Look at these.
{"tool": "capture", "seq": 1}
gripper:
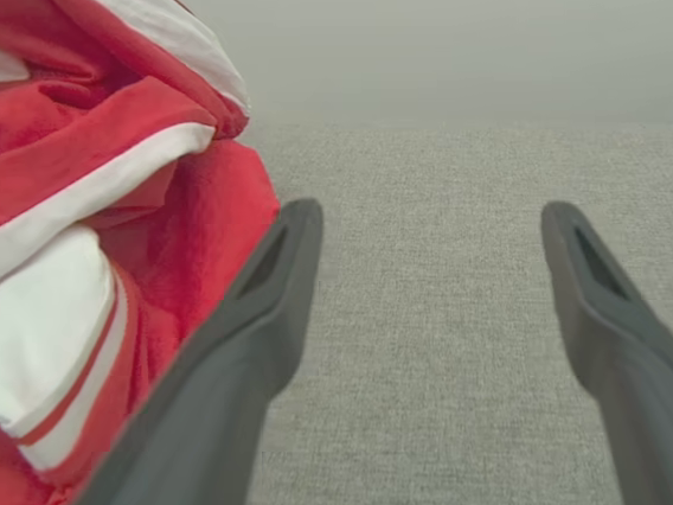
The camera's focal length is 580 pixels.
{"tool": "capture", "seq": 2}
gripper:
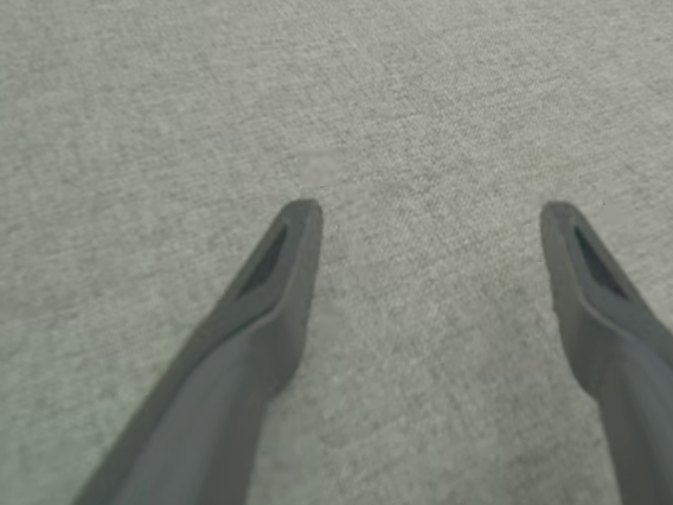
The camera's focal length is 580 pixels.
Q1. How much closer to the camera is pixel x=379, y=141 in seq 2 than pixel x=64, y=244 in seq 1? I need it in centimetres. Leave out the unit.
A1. 6.6

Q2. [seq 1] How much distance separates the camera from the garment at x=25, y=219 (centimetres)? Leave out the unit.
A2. 19.3

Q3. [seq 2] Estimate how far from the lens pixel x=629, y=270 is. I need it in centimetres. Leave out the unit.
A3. 11.3

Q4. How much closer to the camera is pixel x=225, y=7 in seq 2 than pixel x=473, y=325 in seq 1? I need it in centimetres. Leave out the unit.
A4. 7.2

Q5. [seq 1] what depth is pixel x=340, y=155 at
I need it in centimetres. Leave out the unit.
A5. 36.4

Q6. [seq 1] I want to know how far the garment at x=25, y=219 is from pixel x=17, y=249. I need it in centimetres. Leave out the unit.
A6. 0.9

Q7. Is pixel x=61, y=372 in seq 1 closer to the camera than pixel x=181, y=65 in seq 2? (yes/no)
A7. no

